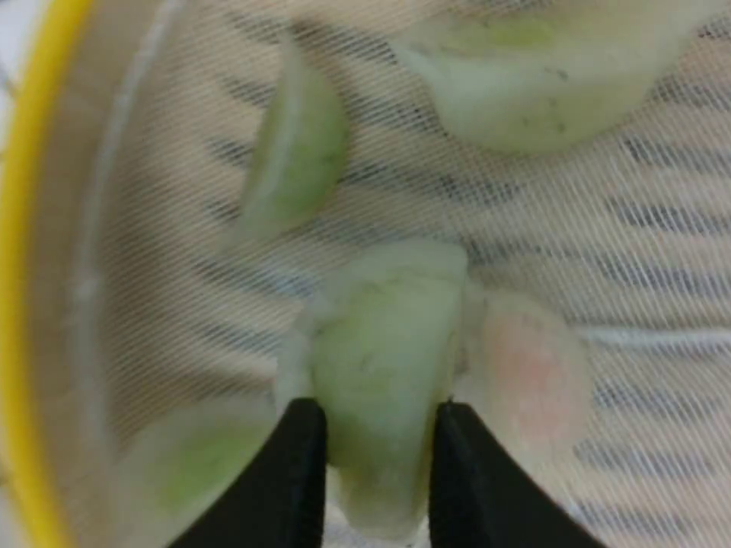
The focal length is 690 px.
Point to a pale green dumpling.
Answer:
(384, 343)

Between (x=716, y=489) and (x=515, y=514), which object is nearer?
(x=515, y=514)

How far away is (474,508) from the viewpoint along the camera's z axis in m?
0.082

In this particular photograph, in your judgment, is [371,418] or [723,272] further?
[723,272]

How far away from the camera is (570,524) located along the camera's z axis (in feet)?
0.258

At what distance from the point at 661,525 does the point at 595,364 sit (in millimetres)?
39

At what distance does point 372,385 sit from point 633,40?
88 millimetres

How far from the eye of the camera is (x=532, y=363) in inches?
5.90

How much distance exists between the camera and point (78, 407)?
0.166 m

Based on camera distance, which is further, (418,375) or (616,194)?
(616,194)

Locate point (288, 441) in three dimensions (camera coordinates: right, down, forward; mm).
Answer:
(-11, 24, 98)

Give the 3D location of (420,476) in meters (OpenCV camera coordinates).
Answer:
(0.009, 0.032, 0.109)

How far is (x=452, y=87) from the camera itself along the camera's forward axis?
13.5cm

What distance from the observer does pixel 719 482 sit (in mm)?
153

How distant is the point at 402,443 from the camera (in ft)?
0.353

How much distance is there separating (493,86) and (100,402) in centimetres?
11.6

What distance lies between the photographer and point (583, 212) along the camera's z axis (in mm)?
150
